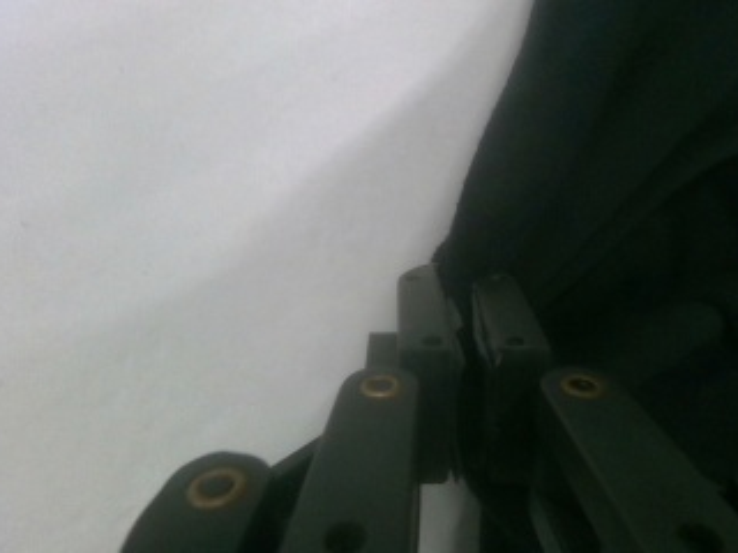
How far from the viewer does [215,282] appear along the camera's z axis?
5.32 inches

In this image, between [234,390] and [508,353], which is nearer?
[508,353]

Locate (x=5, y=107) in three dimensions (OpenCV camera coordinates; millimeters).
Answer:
(-94, -44, 136)

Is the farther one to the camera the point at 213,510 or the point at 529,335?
the point at 529,335

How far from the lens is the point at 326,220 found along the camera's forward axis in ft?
0.491

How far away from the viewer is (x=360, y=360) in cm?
13.9

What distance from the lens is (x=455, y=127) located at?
0.573 ft

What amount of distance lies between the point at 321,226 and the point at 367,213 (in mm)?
15

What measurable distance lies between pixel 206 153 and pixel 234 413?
0.073 meters

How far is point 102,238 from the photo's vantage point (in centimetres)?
13.2

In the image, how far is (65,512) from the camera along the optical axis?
4.37 inches

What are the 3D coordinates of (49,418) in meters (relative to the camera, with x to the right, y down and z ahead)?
(-0.071, 0.032, 0.116)

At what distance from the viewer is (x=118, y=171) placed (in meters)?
0.138

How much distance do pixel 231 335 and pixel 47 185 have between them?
0.060 m

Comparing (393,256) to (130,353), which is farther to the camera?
(393,256)

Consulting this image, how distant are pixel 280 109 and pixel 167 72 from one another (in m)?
0.034

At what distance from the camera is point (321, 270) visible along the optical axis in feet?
0.473
